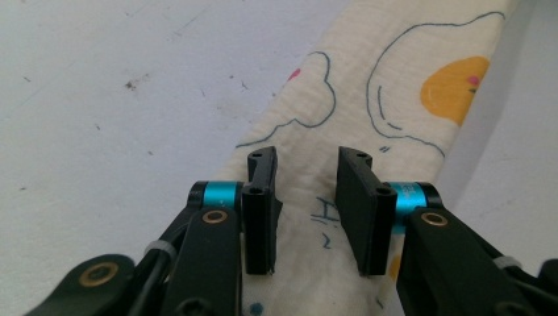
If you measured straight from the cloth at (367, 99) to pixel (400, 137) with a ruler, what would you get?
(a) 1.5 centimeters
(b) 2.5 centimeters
(b)
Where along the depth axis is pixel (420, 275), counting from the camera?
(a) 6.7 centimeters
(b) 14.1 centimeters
(a)
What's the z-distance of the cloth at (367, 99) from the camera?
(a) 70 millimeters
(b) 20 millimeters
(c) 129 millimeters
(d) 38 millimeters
(c)
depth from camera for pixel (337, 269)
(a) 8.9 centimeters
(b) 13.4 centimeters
(a)
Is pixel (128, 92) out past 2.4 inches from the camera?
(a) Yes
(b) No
(a)
